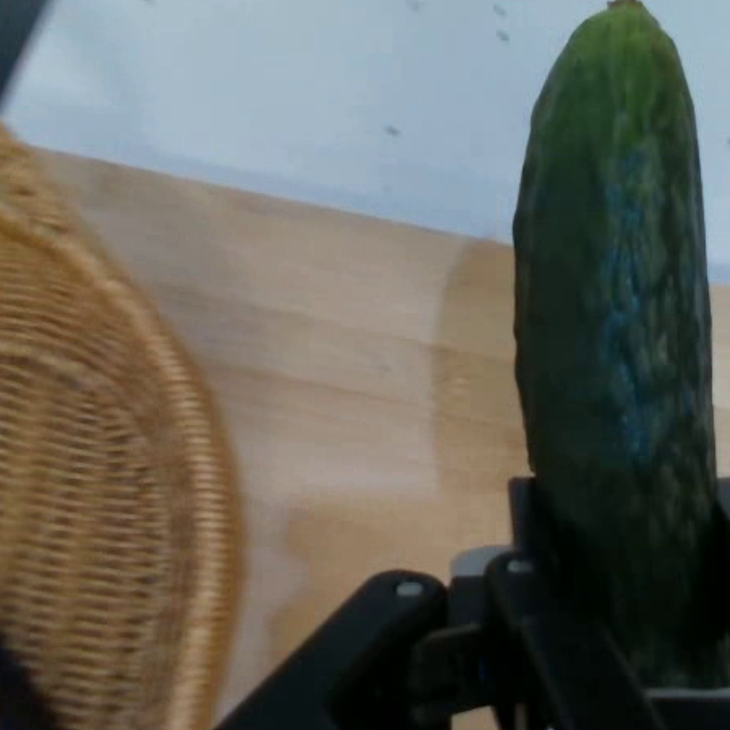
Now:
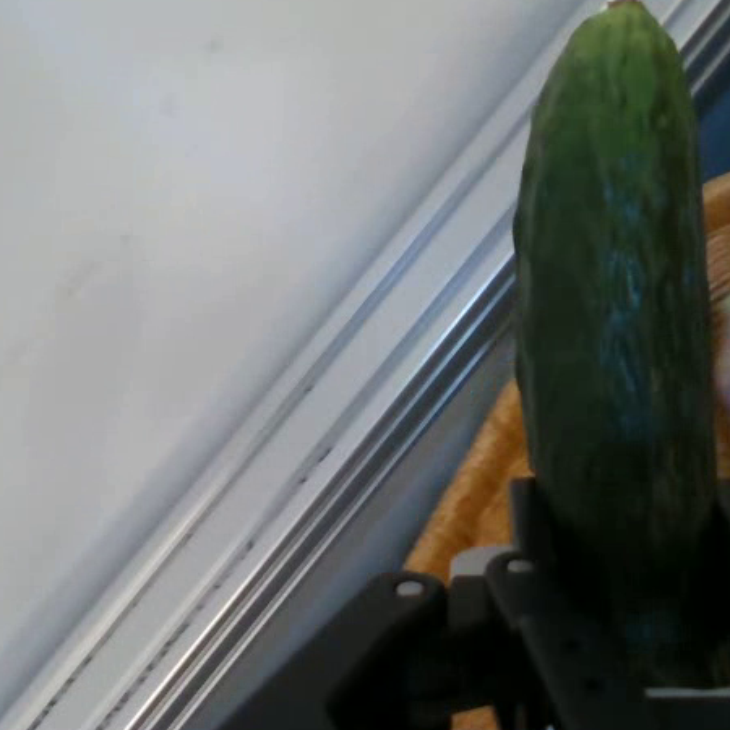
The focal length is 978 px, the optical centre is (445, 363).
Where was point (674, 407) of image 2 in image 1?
moved
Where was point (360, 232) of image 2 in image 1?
out of view
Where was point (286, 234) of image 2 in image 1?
out of view
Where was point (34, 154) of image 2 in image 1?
out of view
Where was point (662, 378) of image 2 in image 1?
moved
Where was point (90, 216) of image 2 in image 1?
out of view
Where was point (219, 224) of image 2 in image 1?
out of view
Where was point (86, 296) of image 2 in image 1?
out of view
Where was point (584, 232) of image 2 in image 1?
moved
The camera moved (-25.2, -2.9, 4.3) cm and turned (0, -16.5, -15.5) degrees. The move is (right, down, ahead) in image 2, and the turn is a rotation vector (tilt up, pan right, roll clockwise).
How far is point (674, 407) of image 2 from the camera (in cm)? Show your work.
In image 1: it moved, so can't triangulate
Depth ≈ 14.3 cm
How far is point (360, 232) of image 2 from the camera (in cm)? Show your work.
In image 1: out of view, so can't triangulate
Depth ≈ 49.0 cm
